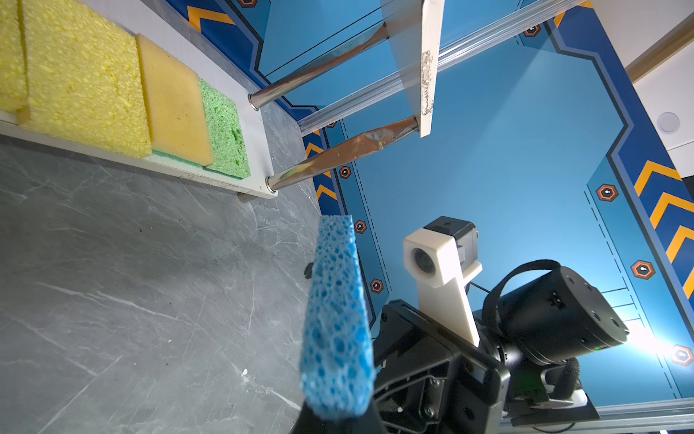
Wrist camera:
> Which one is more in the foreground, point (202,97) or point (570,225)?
The nearer one is point (202,97).
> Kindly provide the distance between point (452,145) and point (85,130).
Just about 0.838 m.
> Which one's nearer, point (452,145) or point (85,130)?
It's point (85,130).
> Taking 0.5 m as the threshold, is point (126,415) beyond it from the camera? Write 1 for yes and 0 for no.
0
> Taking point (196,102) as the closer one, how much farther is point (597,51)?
About 0.386 m.
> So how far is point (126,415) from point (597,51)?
roughly 1.188 m
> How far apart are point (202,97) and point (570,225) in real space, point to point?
About 0.910 m apart.
